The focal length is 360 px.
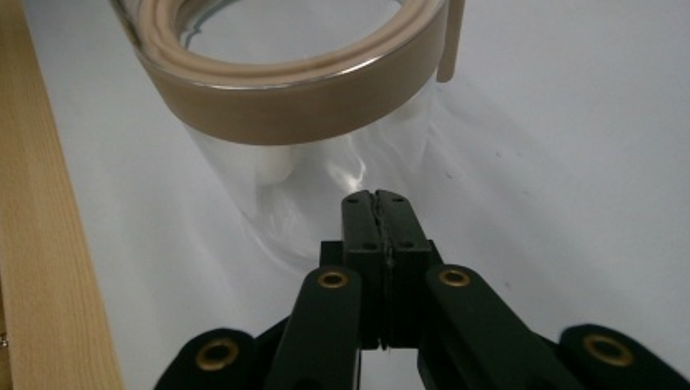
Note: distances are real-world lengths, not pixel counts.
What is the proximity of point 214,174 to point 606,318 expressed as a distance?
17.8cm

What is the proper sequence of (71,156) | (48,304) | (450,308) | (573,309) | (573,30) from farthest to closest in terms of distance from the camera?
(573,30) → (71,156) → (48,304) → (573,309) → (450,308)

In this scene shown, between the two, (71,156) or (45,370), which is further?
(71,156)

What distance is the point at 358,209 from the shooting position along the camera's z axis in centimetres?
9.6

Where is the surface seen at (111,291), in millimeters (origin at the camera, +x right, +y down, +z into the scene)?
(-99, 41, 151)

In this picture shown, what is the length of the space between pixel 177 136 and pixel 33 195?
86 mm

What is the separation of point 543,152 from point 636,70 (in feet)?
0.260

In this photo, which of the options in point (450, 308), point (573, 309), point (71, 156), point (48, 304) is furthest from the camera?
point (71, 156)

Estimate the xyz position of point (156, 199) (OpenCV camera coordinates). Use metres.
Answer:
(-0.090, 0.002, 0.170)

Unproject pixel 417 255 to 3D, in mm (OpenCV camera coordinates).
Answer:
(15, 13, 76)

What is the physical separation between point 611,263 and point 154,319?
18.8 cm

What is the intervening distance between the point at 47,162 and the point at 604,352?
0.256 m

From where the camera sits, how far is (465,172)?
16.9 cm

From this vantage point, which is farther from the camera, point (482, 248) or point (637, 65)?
point (637, 65)

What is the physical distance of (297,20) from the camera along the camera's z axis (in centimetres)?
22.3

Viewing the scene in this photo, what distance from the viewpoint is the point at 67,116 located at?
0.642 feet

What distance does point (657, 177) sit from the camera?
0.537 feet

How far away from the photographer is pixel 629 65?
0.194 metres

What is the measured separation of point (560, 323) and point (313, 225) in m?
0.106

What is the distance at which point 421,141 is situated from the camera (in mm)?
177

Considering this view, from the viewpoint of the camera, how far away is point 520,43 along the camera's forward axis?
20.4 centimetres

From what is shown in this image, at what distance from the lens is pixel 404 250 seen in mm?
75
